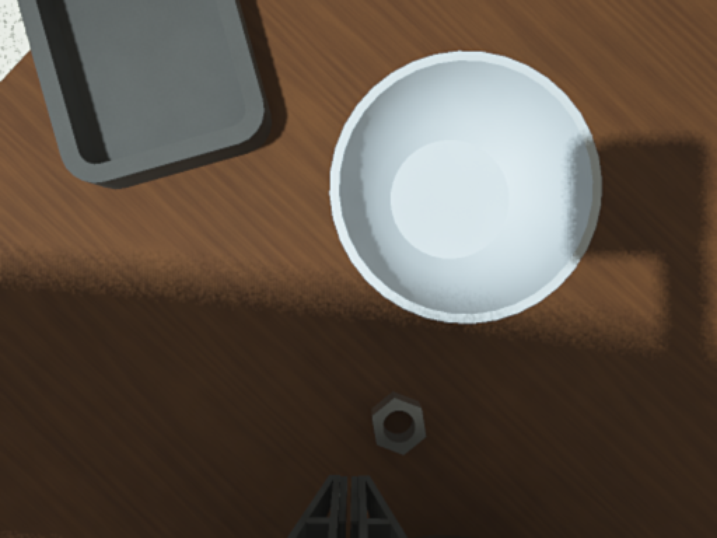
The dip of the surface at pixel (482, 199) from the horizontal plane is 0 degrees.
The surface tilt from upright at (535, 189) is 42 degrees.
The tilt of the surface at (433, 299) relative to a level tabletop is 68 degrees.
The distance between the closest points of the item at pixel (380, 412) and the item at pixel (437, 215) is 4 cm.
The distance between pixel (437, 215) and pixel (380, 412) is 8 cm.
